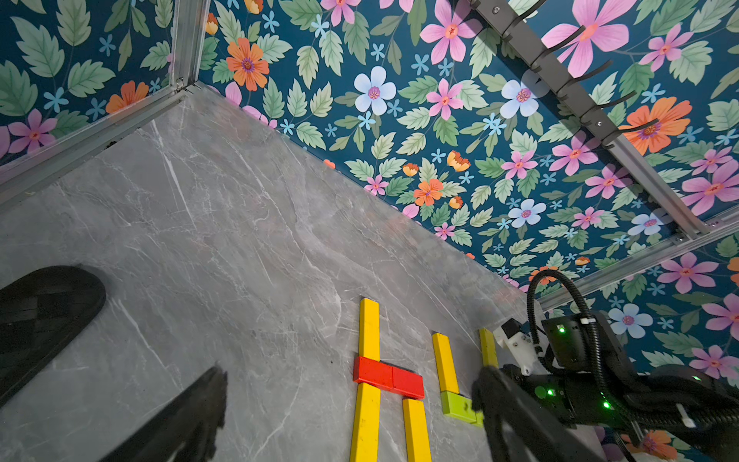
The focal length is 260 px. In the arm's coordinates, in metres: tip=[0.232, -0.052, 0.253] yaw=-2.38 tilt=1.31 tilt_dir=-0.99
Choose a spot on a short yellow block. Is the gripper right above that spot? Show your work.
Short yellow block: pixel (368, 307)
Going straight down, the gripper lands at: (215, 458)
Gap right in the image ≈ 0.162 m
Gap up in the image ≈ 0.186 m
Image right, in the arm's axes = (cos(yaw), sin(yaw)) = (cos(-2.38), sin(-2.38)) = (-0.724, -0.690)
Image up, in the arm's axes = (-sin(yaw), cos(yaw)) = (0.690, -0.724)
Move = gap right * image right + gap up * image up = 0.162 * (-0.724, -0.690) + 0.186 * (0.690, -0.724) = (0.011, -0.246) m
Target = tip + move = (0.232, -0.052) + (0.011, -0.246) = (0.243, -0.298) m
Distance to move = sqrt(0.011^2 + (-0.246)^2) = 0.246 m
Lined up (within 0.02 m)? 0.246 >= 0.02, so no
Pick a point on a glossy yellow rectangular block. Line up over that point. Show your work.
Glossy yellow rectangular block: pixel (365, 435)
Going straight down, the gripper lands at: (215, 458)
Gap right in the image ≈ 0.160 m
Gap up in the image ≈ 0.027 m
Image right, in the arm's axes = (cos(yaw), sin(yaw)) = (cos(-2.38), sin(-2.38)) = (-0.724, -0.690)
Image up, in the arm's axes = (-sin(yaw), cos(yaw)) = (0.690, -0.724)
Move = gap right * image right + gap up * image up = 0.160 * (-0.724, -0.690) + 0.027 * (0.690, -0.724) = (-0.097, -0.130) m
Target = tip + move = (0.232, -0.052) + (-0.097, -0.130) = (0.135, -0.182) m
Distance to move = sqrt((-0.097)^2 + (-0.130)^2) = 0.162 m
Already lined up (within 0.02 m)? 0.162 >= 0.02, so no
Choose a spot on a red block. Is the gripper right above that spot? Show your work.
Red block: pixel (373, 372)
Going straight down, the gripper lands at: (215, 458)
Gap right in the image ≈ 0.172 m
Gap up in the image ≈ 0.095 m
Image right, in the arm's axes = (cos(yaw), sin(yaw)) = (cos(-2.38), sin(-2.38)) = (-0.724, -0.690)
Image up, in the arm's axes = (-sin(yaw), cos(yaw)) = (0.690, -0.724)
Move = gap right * image right + gap up * image up = 0.172 * (-0.724, -0.690) + 0.095 * (0.690, -0.724) = (-0.059, -0.187) m
Target = tip + move = (0.232, -0.052) + (-0.059, -0.187) = (0.173, -0.239) m
Distance to move = sqrt((-0.059)^2 + (-0.187)^2) = 0.196 m
Lined up (within 0.02 m)? 0.196 >= 0.02, so no
